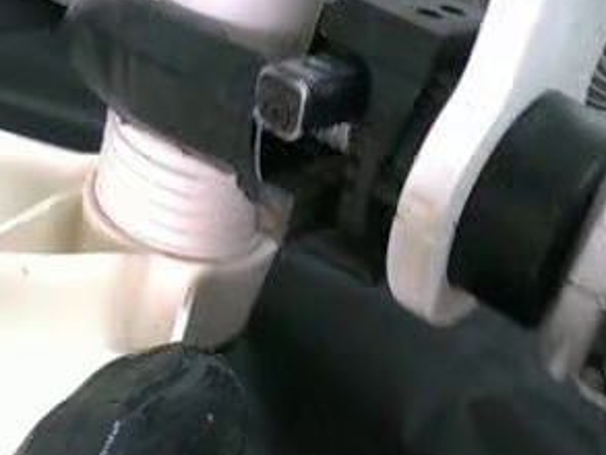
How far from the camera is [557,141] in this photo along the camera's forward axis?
5.73 inches

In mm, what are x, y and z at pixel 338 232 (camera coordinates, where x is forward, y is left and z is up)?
(173, -7, -1)

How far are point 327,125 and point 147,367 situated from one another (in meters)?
0.078

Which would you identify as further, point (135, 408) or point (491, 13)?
point (491, 13)

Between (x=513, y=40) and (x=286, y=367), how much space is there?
0.160 m

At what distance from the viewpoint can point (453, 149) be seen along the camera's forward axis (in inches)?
5.78

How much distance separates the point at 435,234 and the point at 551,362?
3.5cm

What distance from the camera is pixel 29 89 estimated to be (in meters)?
0.339

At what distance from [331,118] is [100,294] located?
3.36 inches

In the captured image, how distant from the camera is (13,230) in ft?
0.695

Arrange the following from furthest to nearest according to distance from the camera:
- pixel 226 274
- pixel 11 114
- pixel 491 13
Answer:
pixel 11 114
pixel 226 274
pixel 491 13

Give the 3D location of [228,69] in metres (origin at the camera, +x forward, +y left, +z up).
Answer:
(0.165, 0.014, 0.030)

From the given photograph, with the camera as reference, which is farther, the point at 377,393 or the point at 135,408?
the point at 377,393

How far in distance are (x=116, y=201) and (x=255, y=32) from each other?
0.061 m

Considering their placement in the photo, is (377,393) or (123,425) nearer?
(123,425)

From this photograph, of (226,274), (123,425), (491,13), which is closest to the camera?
(123,425)

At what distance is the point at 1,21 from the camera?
1.196ft

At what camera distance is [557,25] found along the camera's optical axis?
0.475ft

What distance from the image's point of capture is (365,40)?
16.0cm

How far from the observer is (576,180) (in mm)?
142

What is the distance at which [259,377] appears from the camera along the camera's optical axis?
26.7cm

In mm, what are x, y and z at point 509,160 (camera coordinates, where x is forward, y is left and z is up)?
(146, -36, 12)
